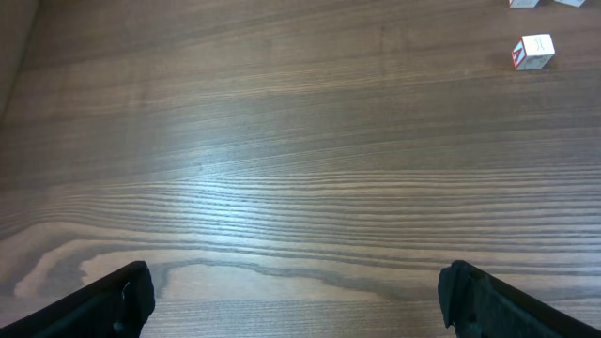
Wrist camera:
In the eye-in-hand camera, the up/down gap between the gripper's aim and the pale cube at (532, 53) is 39 mm up.
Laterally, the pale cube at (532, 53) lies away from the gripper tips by 275 mm right.
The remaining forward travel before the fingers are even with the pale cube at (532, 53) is 313 mm.
